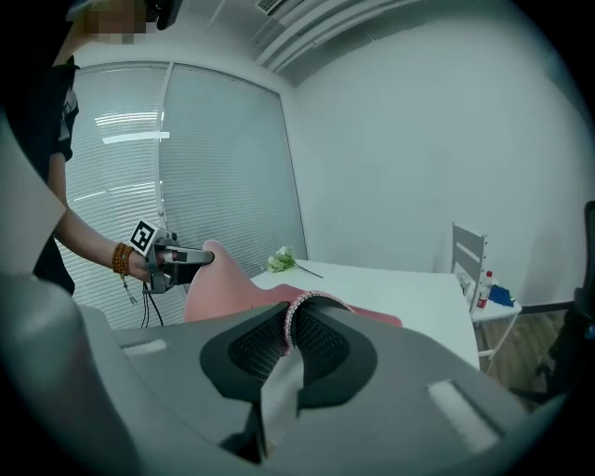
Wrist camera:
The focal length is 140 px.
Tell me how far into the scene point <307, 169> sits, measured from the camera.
From the viewpoint of this photo, point <307, 169> is 1.226 m away.
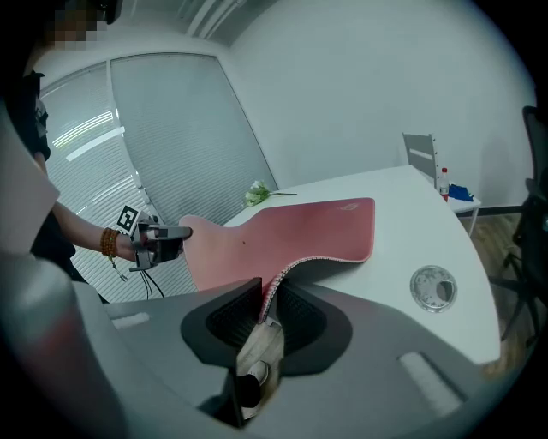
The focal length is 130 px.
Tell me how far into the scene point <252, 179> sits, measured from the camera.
From the viewpoint of this photo, point <252, 179> is 1.147 m away.
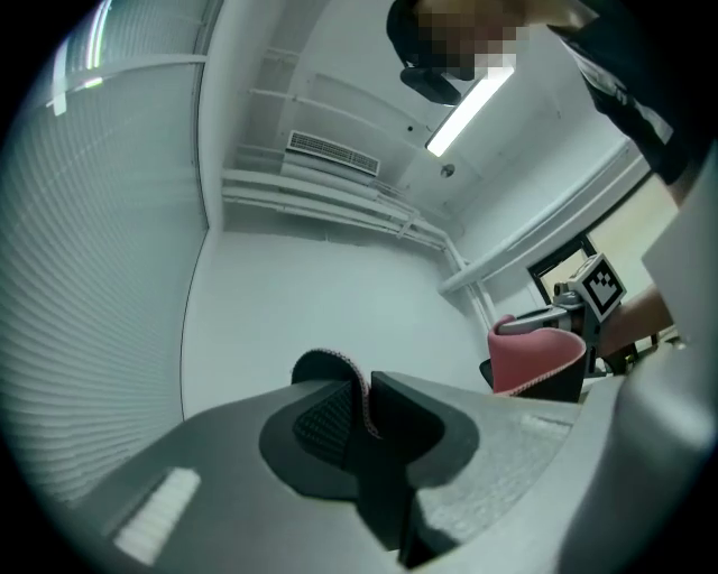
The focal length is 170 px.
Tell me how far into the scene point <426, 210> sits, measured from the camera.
From the viewpoint of this photo, point <426, 210> is 2.277 m away.
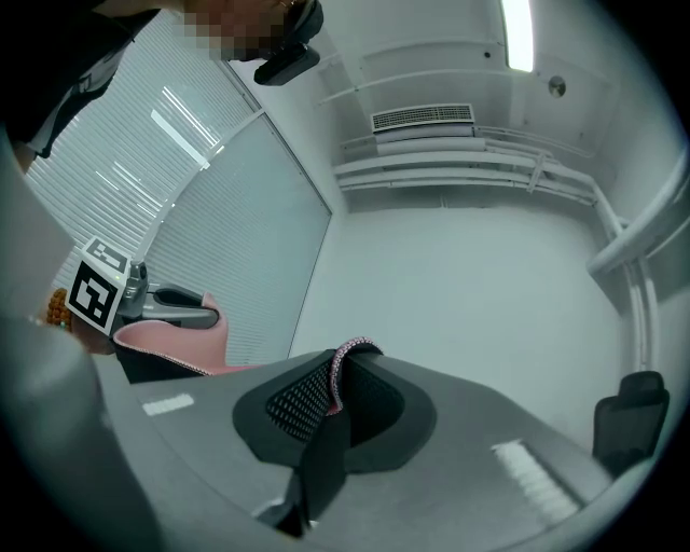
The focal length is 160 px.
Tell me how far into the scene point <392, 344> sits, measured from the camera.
From the viewpoint of this photo, point <392, 344> is 1.145 m away.
